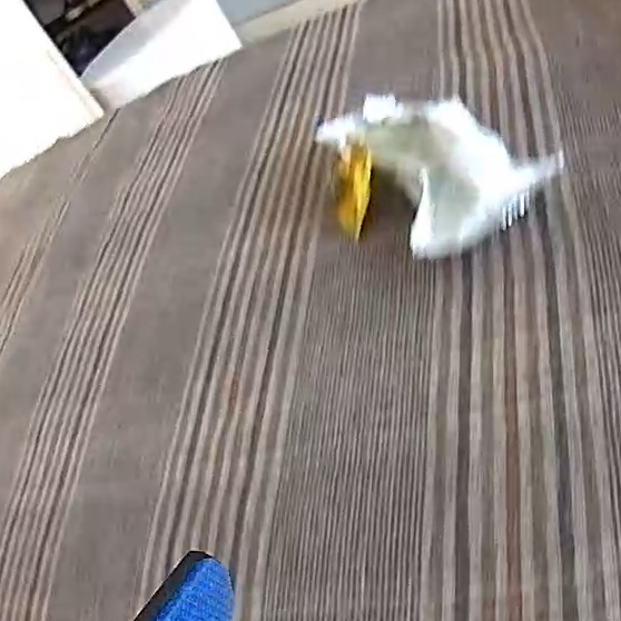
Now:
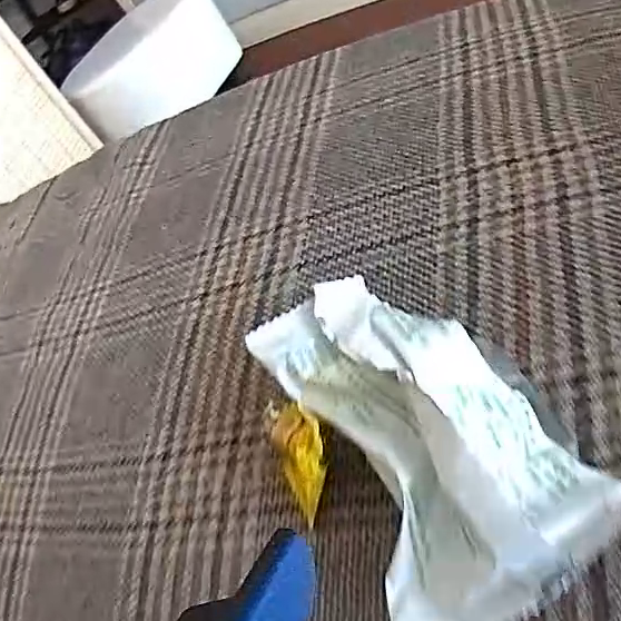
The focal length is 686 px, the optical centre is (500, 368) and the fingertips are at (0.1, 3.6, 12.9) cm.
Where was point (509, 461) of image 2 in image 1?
[492, 153]
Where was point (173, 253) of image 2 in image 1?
[241, 124]
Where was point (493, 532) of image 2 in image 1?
[481, 182]
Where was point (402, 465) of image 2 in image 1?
[424, 166]
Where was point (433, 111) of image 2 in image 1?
[434, 30]
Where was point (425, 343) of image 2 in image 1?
[438, 108]
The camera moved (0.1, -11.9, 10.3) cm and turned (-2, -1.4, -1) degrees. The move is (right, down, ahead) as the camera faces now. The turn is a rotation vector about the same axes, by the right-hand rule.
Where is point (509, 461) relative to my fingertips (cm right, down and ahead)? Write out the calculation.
Match in image 1: (492, 153)
Lens distortion: small
Without the rotation = (492, 153) rotated by (2, 1.4, 1) degrees = (513, 126)
Parallax in y = 126 - 461 = -335 px
Pixels from centre = 126 - 368 = -242 px
Depth = (focal length * move down - pixels from centre * move ahead) / parallax = (686 * (-11.9) - (-242) * 10.3) / (-335) = (-8163.4 - (-2492.6)) / (-335) = -5670.8 / (-335) = 16.9 cm
Right of the camera = (x - centre x) * depth / focal length = (509 - 500) * 16.9 / 686 = 0.2 cm
Down from the camera = (y - centre y) * depth / focal length = (461 - 368) * 16.9 / 686 = 2.3 cm
Offset = (right, down, depth) - fingertips = (0.2, 2.3, 16.9) - (0.1, 3.6, 12.9) = (0.1, -1.3, 4.0) cm
Between the fingers? no
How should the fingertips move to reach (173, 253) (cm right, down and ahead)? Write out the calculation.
Match in image 1: (241, 124)
Lens distortion: too large to triangulate
Depth by eye ~ 30.4 cm
Right of the camera ~ -16.0 cm
Down from the camera ~ -5.6 cm
Offset = (right, down, depth) - fingertips = (-16.0, -5.6, 30.4) - (0.1, 3.6, 12.9) = (-16.1, -9.2, 17.5) cm
Between the fingers? no
